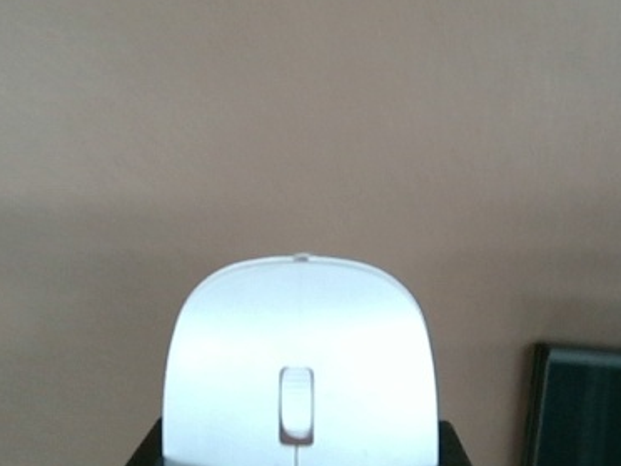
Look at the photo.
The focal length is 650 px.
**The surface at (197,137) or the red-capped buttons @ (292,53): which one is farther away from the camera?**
I can't spot any red-capped buttons.

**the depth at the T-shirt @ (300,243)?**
I'd need a view that shows the T-shirt, and this one doesn't.

**Which would the camera see as farther away: the white mouse @ (299,438) or the surface at (449,308)?**
Probably the surface at (449,308).

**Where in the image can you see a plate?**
The camera can't see the plate from here.

